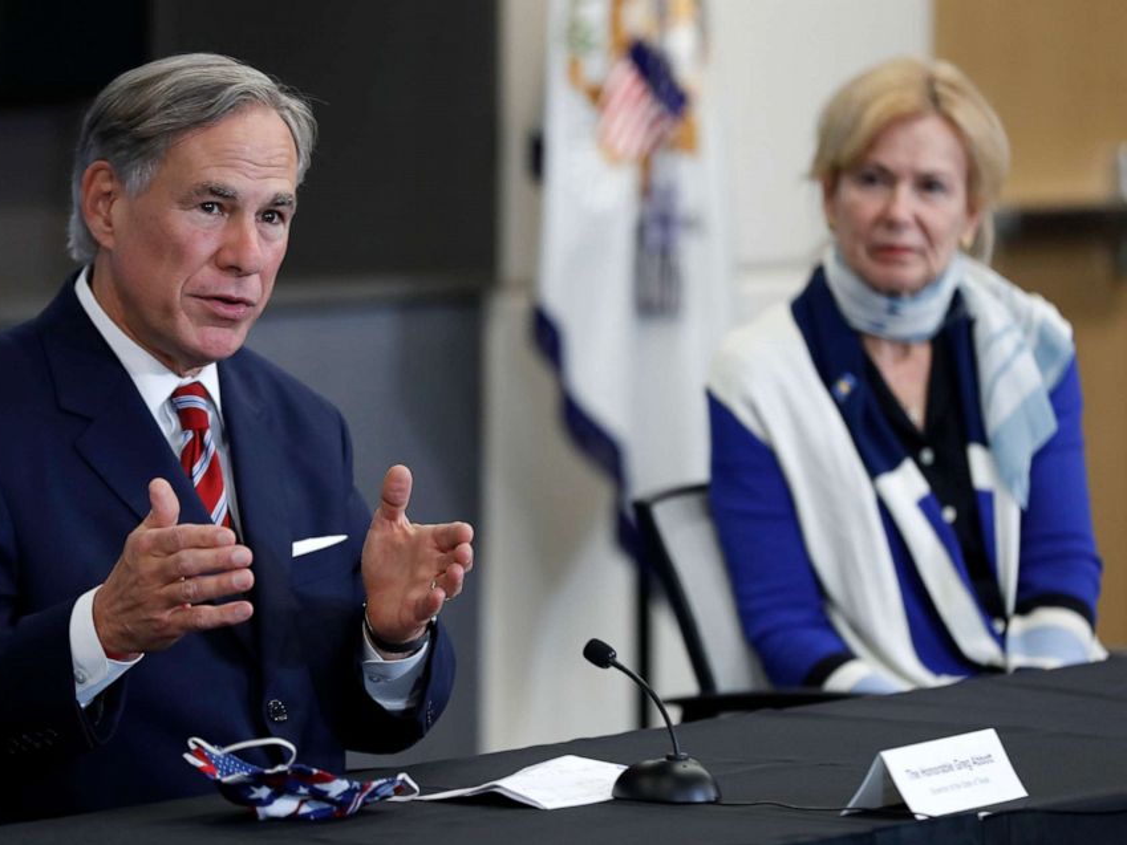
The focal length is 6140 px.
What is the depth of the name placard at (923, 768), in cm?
393.7
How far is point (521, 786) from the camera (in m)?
4.005
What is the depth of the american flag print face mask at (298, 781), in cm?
392.3
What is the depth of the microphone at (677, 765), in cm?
397.5
